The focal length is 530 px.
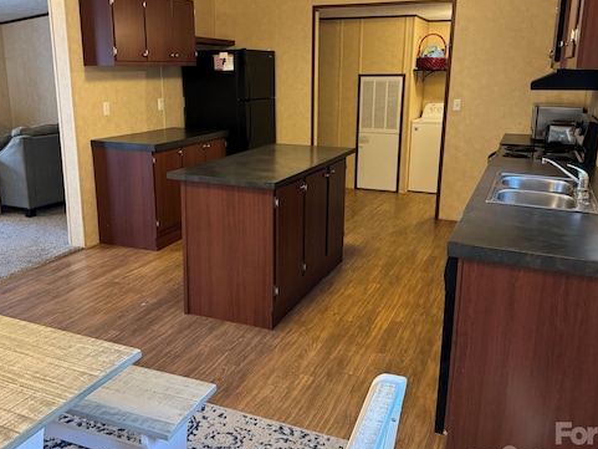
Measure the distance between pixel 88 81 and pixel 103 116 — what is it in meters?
0.33

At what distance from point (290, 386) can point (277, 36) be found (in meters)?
4.33

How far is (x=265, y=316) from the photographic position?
123 inches

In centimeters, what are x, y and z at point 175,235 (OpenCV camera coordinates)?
(-110, 10, 472)

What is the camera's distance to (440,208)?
18.2ft

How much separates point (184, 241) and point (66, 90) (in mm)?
1881

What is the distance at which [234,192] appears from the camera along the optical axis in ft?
9.85

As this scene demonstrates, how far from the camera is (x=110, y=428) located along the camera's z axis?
2.28 metres

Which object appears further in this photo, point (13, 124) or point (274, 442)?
point (13, 124)

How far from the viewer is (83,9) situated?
408 cm

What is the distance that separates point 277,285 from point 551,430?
1607 mm

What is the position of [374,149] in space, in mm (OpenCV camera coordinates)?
(985, -974, 6848)

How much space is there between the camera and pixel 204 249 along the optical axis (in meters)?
3.18

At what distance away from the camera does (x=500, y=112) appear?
16.7 feet

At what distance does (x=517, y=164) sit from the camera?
3.50 m

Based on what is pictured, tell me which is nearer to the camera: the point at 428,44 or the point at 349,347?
the point at 349,347

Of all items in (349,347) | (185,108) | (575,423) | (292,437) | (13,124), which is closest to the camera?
(575,423)

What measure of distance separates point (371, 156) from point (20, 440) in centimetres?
614

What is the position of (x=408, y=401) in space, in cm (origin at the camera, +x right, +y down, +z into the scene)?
(50, 80, 247)

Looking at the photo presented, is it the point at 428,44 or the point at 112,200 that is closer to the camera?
the point at 112,200

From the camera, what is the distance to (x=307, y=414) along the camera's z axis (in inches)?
93.2

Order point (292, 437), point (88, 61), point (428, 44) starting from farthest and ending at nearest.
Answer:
point (428, 44), point (88, 61), point (292, 437)

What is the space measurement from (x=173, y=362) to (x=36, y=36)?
24.4 ft
